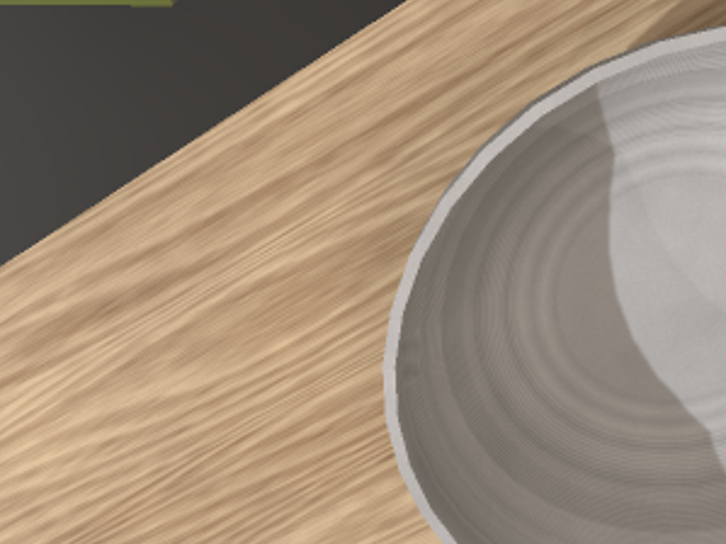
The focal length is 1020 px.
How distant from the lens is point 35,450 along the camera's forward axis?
320 millimetres

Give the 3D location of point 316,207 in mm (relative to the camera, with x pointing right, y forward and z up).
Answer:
(-13, 287, 18)

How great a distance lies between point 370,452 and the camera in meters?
0.32

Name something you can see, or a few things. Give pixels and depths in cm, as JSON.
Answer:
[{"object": "bowl", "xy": [707, 333], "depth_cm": 30.0}]

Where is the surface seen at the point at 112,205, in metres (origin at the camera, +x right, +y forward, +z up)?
(-0.070, 0.286, 0.019)

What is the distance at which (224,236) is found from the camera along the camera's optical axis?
0.953 feet

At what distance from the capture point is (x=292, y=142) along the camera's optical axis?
10.98 inches

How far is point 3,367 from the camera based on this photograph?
0.31m

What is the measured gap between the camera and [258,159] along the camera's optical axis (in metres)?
0.28

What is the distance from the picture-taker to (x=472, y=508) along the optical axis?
28.6cm

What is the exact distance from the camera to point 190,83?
0.891 ft
